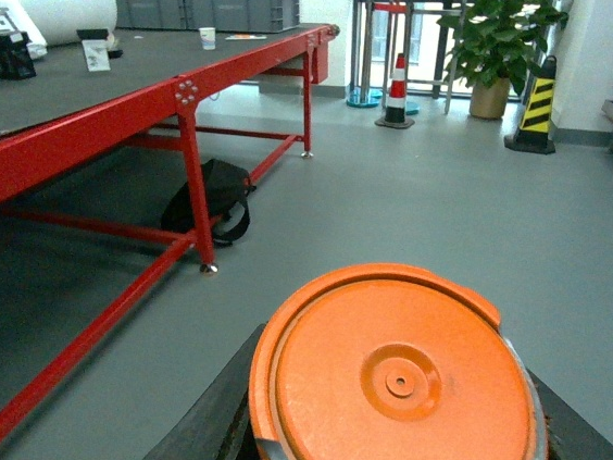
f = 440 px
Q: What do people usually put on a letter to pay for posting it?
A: A postage stamp
Q: Out of the point at (399,302) and the point at (304,63), which one is the farther away? Reply in plain English.
A: I think the point at (304,63).
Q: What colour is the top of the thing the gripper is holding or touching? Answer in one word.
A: Orange
Q: How far is the point at (363,275) from the orange cap at (397,383)? Report lengths in mm. A rough figure will do. Reply in plain English.
A: Looks like 18 mm.
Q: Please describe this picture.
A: A round, shiny orange object is up close at the bottom of the view, with a grey floor, a long red-framed table, a black bag, striped cones and a potted plant behind it.
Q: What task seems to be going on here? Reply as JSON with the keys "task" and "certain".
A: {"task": "holding or carrying a round object with an orange top", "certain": false}
